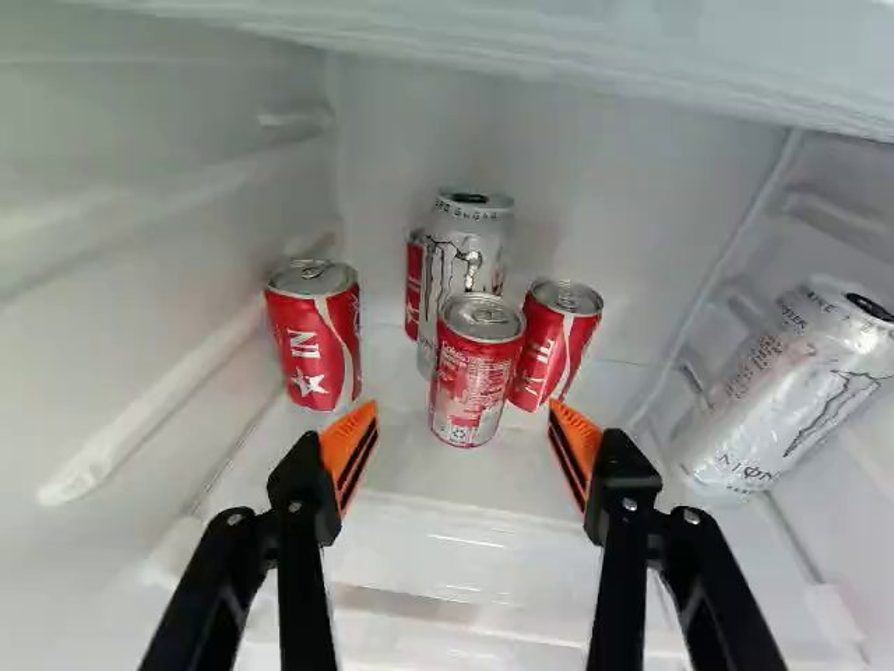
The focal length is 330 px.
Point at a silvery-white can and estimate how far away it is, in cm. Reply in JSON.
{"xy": [467, 227], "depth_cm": 21.7}
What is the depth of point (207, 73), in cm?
15.5
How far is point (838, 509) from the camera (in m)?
0.20
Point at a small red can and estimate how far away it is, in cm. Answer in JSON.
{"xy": [479, 329], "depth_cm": 20.2}
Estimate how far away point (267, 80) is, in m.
0.20
